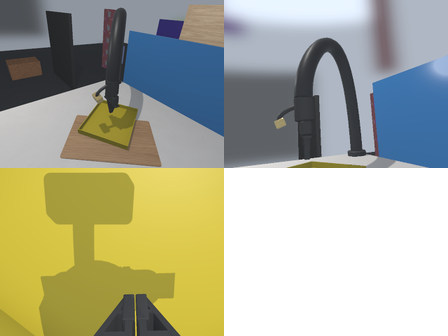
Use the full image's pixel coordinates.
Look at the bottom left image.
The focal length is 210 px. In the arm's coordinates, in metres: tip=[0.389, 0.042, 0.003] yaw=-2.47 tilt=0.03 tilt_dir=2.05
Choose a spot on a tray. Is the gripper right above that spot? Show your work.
Tray: at (129, 245)
Going straight down, the gripper lands at: (134, 263)
Error right in the picture ≈ -0.003 m
Error up in the picture ≈ 0.015 m
Picture right, in the arm's axes = (cos(yaw), sin(yaw)) = (cos(-2.47), sin(-2.47)) = (-0.783, -0.622)
Picture up, in the arm's axes = (-sin(yaw), cos(yaw)) = (0.622, -0.783)
Move = error right * picture right + error up * picture up = -0.003 * (-0.783, -0.622) + 0.015 * (0.622, -0.783) = (0.012, -0.010) m
New position = tip + move = (0.389, 0.042) + (0.012, -0.010) = (0.401, 0.032) m
Distance to move = sqrt(0.012^2 + (-0.010)^2) = 0.016 m
Lined up (within 0.02 m)? 0.016 < 0.02, so yes
